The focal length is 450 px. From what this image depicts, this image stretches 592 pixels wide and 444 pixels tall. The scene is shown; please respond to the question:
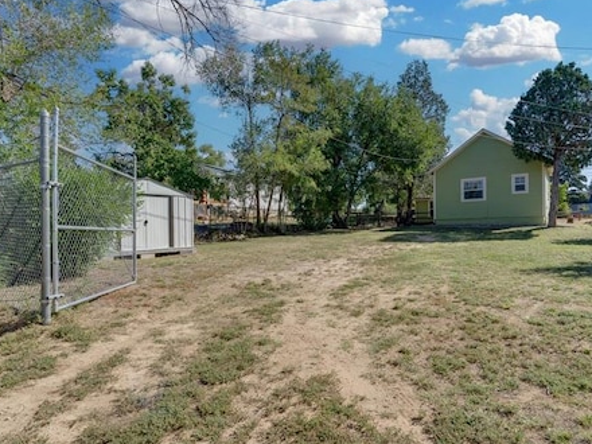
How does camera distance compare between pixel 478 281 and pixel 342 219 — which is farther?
pixel 342 219

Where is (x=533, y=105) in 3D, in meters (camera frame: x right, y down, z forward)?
(9.14, -4.47, 16.69)

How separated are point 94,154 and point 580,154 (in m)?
16.5

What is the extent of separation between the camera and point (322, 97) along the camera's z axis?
2287 cm

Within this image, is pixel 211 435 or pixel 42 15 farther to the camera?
pixel 42 15

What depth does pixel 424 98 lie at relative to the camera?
119 ft

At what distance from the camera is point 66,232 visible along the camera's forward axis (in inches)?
243

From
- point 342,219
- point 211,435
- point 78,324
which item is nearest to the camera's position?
point 211,435

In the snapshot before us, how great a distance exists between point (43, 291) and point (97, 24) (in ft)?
18.6

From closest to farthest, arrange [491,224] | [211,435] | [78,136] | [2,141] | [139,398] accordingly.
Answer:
[211,435] < [139,398] < [2,141] < [78,136] < [491,224]

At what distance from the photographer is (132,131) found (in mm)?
13276

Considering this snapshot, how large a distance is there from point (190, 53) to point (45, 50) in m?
2.76

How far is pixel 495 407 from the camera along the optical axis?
2.71 metres

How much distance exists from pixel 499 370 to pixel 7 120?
745 cm

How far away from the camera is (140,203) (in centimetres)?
989

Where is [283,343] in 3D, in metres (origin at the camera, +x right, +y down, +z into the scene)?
(-0.11, 1.09, 4.06)

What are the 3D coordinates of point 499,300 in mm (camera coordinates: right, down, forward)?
(2306, 888, 4949)

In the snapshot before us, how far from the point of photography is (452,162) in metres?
20.7

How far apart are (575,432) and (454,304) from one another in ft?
8.31

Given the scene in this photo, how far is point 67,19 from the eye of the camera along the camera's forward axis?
26.4ft

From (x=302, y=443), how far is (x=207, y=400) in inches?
32.4

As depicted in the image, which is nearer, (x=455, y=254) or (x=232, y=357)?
(x=232, y=357)

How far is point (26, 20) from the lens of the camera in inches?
309
